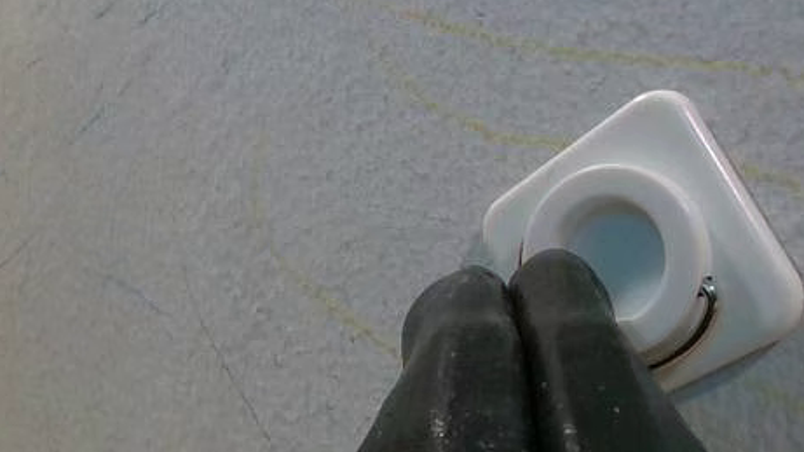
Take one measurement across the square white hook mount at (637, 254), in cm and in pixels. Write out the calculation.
Actual span ≈ 4.0 cm
Edge pixels: (569, 148), (712, 369)
Span in the image = √((712 − 569)² + (369 − 148)²) = 263 px
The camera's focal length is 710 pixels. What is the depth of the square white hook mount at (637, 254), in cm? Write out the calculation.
Distance from the camera = focal length × actual span ÷ span in the image = 710 × 4.0 ÷ 263 = 10.8 cm
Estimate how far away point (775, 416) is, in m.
0.097
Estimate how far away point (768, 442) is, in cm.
9.7
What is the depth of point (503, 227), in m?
0.117
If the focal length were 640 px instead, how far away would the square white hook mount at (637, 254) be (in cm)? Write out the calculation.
Distance from the camera = focal length × actual span ÷ span in the image = 640 × 4.0 ÷ 263 = 9.7 cm
